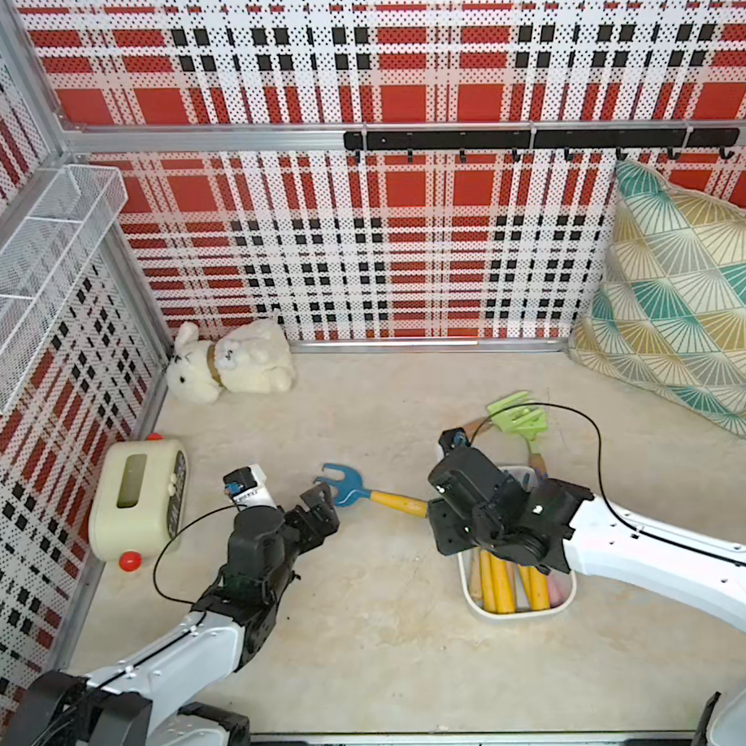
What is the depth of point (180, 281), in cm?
116.3
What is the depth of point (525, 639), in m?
0.868
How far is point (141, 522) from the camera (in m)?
0.886
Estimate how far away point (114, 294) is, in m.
1.106
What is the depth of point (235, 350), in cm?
107.6
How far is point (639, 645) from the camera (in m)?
0.857
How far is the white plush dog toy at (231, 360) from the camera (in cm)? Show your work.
Actual span ~ 23.2 cm
Opposite edges: (167, 362), (295, 358)
Span in pixels = sqrt((295 - 167)**2 + (362 - 358)**2) = 128 px
Focal length ~ 600 px
Distance = focal length * actual span / span in pixels = 600 * 23.2 / 128 = 108.8 cm
